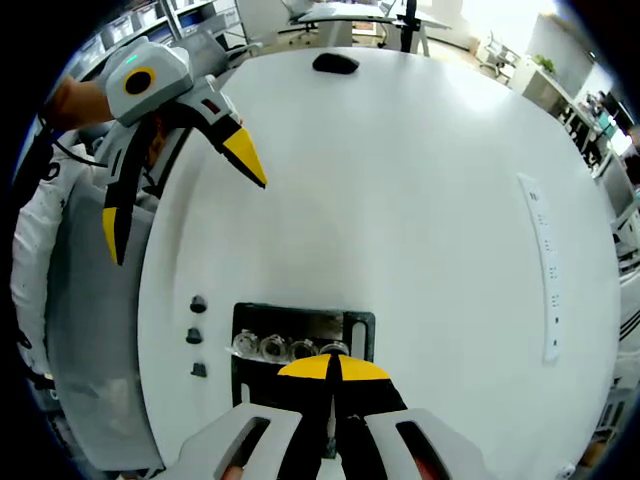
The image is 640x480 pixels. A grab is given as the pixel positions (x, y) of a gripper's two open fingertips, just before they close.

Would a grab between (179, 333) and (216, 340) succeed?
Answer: Yes

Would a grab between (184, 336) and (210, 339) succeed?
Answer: Yes

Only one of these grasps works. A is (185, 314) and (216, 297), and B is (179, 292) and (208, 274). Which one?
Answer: A

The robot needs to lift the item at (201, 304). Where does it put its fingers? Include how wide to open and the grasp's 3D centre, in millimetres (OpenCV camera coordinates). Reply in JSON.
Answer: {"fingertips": [[184, 313], [216, 295]], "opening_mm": 52, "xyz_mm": [-141, 54, 193]}

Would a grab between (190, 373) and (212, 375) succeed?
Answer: Yes

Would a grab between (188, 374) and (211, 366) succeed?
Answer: Yes

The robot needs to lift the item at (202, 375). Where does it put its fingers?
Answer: [[182, 371], [219, 368]]

